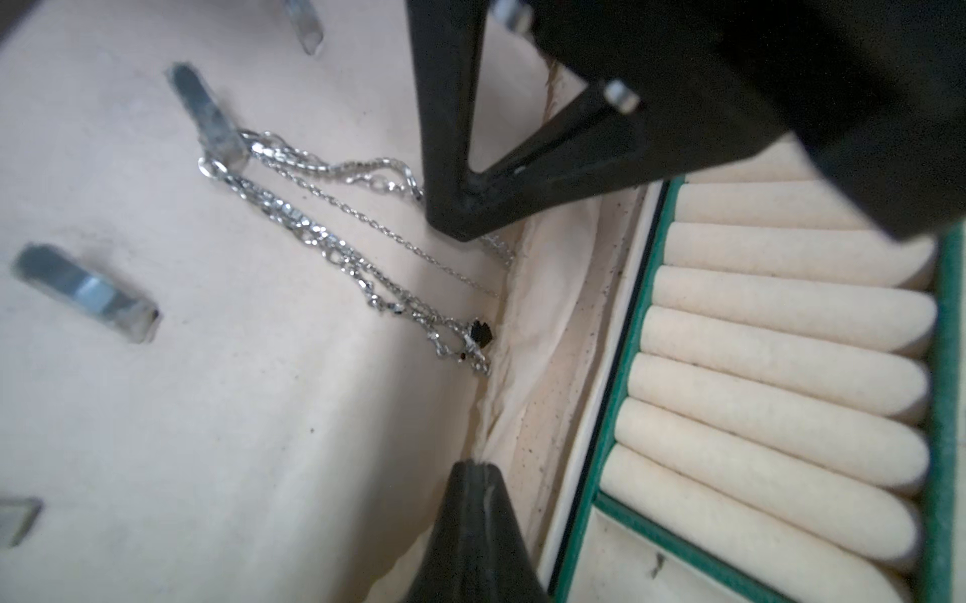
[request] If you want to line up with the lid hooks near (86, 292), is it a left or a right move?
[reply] left
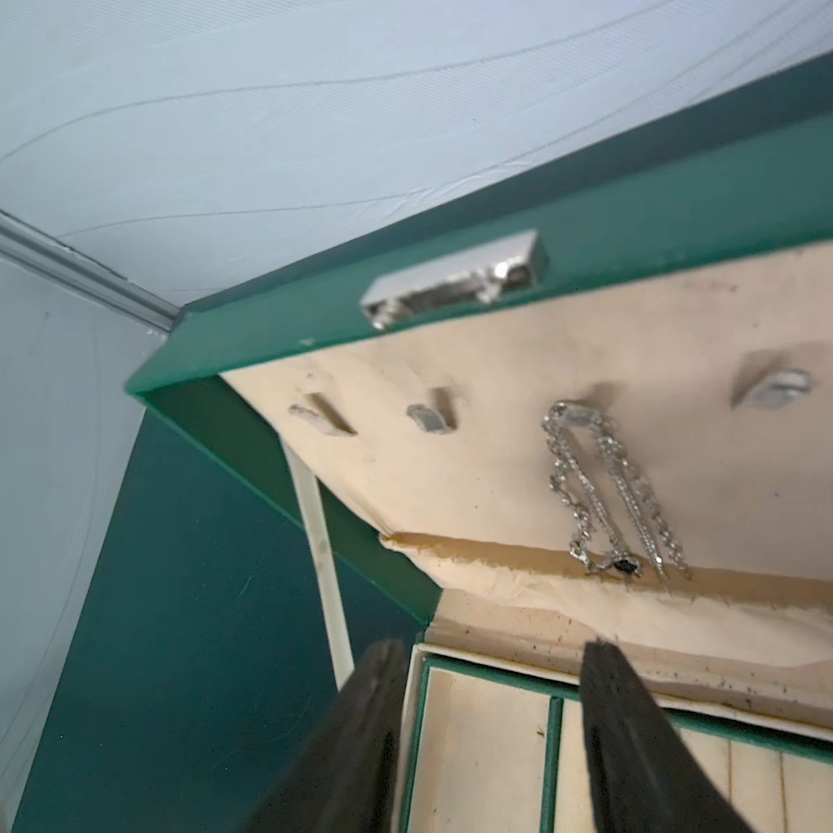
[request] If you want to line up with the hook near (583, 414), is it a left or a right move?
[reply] right
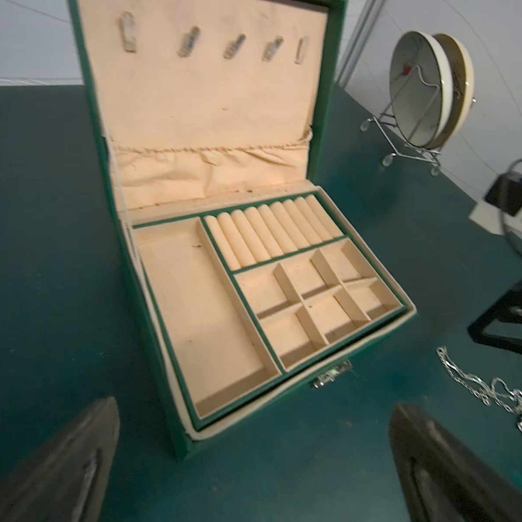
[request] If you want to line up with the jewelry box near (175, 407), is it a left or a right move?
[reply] left
